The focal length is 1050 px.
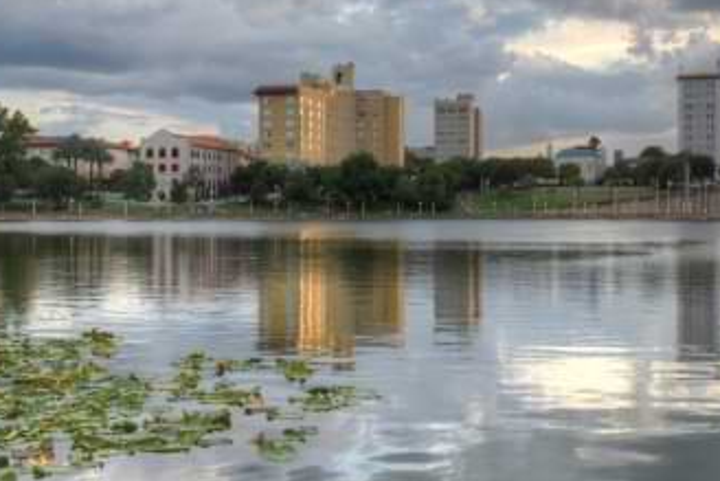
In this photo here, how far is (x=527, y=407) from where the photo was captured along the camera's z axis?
16.2m

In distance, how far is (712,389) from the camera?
17.8 metres

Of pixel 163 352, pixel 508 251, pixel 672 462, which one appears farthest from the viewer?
pixel 508 251

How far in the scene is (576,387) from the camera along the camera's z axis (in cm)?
1799

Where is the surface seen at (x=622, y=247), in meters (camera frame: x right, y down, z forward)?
(20.01, 0.51, 79.47)

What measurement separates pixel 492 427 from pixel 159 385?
6152 mm

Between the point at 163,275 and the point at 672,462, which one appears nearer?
the point at 672,462

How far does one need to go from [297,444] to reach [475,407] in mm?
3724

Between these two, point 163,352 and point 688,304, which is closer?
point 163,352

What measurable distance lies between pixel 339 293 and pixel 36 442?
76.0 ft

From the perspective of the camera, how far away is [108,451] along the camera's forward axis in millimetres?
13091

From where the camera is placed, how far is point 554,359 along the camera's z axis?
21.2m

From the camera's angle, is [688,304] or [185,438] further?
[688,304]

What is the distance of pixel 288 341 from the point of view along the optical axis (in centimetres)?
2404

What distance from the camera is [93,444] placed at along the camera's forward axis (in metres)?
13.3

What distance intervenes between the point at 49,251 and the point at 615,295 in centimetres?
4217

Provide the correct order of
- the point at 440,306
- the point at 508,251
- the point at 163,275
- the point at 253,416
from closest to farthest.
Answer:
the point at 253,416 < the point at 440,306 < the point at 163,275 < the point at 508,251

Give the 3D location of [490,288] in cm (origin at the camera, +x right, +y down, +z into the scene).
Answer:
(480, 177, 3832)

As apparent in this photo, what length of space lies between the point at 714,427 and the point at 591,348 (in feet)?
26.2

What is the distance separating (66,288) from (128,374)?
20631mm

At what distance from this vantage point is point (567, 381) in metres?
18.6

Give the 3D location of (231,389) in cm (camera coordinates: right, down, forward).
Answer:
(-212, 247, 1741)

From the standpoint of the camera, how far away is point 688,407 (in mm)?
16267
